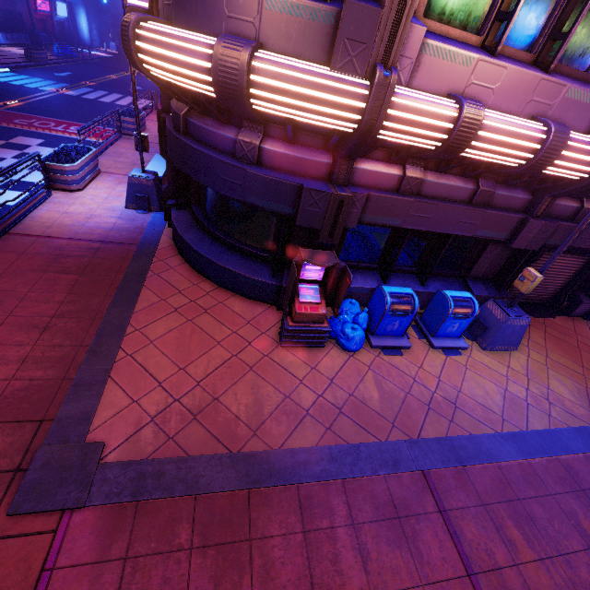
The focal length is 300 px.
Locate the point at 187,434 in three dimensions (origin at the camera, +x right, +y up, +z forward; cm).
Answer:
(-164, -213, 449)

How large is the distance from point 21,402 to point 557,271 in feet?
43.5

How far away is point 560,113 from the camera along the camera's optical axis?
546 centimetres

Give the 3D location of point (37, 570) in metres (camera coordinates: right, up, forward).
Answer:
(-2.74, -2.92, 3.13)

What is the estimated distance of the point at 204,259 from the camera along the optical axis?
7.20 metres

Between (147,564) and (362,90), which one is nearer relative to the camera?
(147,564)

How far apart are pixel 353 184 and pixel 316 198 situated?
1.09 m

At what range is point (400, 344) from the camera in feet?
22.5

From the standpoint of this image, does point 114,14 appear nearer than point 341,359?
No

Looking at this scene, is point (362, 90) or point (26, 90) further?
point (26, 90)

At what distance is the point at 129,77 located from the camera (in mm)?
31234

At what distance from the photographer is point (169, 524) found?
12.0ft

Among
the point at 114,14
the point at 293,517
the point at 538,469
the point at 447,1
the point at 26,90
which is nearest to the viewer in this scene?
the point at 293,517

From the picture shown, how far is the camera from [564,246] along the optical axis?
6273mm

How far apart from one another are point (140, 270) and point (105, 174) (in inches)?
254

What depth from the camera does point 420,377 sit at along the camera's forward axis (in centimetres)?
636

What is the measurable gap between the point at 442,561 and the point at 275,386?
131 inches

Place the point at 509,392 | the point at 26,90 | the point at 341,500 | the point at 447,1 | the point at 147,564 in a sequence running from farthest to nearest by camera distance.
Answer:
the point at 26,90
the point at 509,392
the point at 447,1
the point at 341,500
the point at 147,564

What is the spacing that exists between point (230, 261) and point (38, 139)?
1281 cm

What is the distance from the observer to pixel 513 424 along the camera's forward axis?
589 cm

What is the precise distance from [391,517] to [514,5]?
25.7 ft

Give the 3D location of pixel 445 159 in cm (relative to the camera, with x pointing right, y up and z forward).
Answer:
(306, 276, 598)

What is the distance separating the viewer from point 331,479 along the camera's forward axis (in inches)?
173
